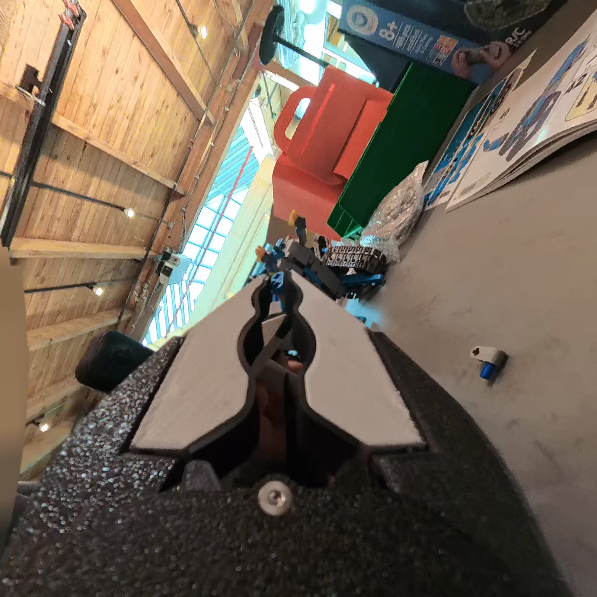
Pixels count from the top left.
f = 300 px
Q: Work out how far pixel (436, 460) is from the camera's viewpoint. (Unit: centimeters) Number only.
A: 6.2
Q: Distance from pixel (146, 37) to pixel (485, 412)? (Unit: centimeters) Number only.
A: 441.1
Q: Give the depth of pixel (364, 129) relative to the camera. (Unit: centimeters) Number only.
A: 71.0
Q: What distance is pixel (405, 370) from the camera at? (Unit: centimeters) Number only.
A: 8.3
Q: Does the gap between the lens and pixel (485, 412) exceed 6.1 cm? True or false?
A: true
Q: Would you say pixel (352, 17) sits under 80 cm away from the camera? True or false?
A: true
